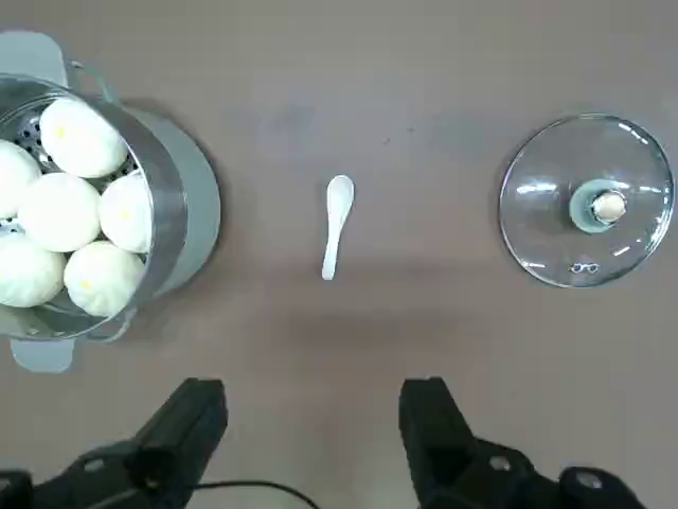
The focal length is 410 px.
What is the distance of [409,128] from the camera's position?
0.550 metres

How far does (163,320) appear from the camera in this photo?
1.973 feet

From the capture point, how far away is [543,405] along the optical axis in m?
0.621

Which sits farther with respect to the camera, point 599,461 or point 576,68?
point 599,461

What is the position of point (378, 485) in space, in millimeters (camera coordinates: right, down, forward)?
(58, 360, 648)

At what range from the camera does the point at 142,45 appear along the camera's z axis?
53.3cm

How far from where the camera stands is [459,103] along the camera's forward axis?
544 mm

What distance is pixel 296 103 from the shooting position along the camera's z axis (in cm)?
54.5

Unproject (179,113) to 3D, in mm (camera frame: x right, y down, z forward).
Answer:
(-219, -195, 548)

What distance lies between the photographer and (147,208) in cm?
39.4

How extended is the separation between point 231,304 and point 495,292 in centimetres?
38.2

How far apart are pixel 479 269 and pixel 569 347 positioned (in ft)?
0.603

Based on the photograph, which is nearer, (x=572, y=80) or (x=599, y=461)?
(x=572, y=80)

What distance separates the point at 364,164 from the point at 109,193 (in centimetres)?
31.1

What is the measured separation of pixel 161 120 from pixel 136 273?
199 millimetres

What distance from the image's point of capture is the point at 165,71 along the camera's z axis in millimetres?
539

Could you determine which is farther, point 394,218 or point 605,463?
point 605,463

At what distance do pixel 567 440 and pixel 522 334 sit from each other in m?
0.193

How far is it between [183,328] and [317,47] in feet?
1.426

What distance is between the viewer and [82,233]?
401 mm

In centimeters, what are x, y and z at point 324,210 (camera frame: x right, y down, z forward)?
(-2.4, -6.7, 57.0)
